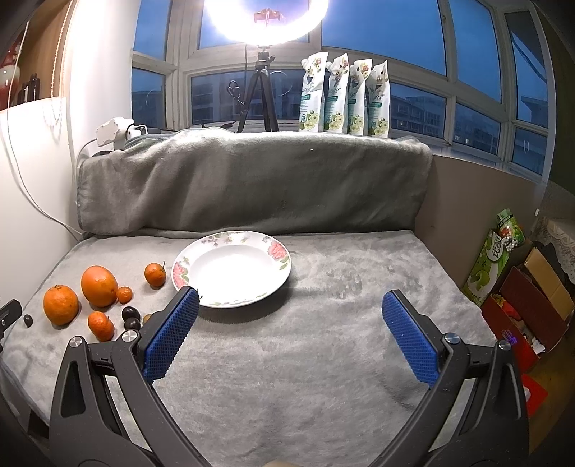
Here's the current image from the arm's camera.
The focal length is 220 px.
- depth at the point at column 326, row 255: 0.37 metres
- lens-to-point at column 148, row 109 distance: 0.77 metres
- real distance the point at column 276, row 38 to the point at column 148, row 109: 0.77 metres
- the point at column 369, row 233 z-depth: 0.43 metres
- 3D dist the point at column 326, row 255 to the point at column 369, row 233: 0.12 metres
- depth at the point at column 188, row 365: 0.18 metres
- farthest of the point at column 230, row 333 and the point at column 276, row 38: the point at column 276, row 38
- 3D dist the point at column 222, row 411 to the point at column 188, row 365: 0.07 metres
